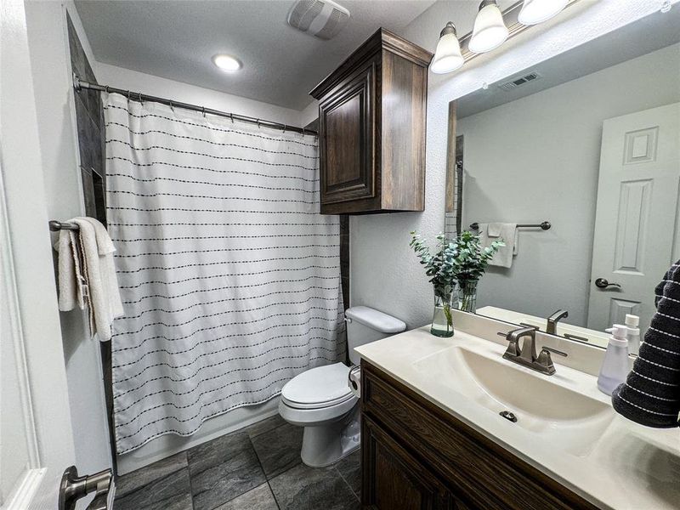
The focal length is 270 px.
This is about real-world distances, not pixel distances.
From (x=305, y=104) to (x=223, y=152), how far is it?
972mm

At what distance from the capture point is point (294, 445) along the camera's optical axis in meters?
1.67

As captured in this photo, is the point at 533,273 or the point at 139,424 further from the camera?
the point at 139,424

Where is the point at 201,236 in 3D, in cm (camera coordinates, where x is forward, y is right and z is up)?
(155, -79, 10)

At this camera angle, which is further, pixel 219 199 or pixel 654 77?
pixel 219 199

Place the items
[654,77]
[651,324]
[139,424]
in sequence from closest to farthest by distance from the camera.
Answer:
[651,324] < [654,77] < [139,424]

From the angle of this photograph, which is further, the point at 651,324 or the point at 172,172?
the point at 172,172

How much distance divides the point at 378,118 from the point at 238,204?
37.5 inches

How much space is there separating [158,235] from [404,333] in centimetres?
135

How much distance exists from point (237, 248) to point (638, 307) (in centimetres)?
176

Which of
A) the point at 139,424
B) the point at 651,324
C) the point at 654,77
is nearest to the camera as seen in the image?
the point at 651,324

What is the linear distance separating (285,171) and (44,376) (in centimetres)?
157

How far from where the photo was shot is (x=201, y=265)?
1563 mm

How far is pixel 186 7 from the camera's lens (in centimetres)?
125

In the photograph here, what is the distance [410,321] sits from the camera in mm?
1541

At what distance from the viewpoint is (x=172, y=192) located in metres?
1.46

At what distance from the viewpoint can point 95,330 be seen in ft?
3.06

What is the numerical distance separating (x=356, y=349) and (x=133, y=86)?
2.12m

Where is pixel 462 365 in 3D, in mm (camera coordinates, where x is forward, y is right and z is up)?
(1059, 478, -429)

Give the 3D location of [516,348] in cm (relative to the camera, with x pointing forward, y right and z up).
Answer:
(97, 63, -33)

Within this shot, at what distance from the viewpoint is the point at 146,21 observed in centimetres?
133

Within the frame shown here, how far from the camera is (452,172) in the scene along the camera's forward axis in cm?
128

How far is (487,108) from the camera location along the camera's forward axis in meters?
1.15
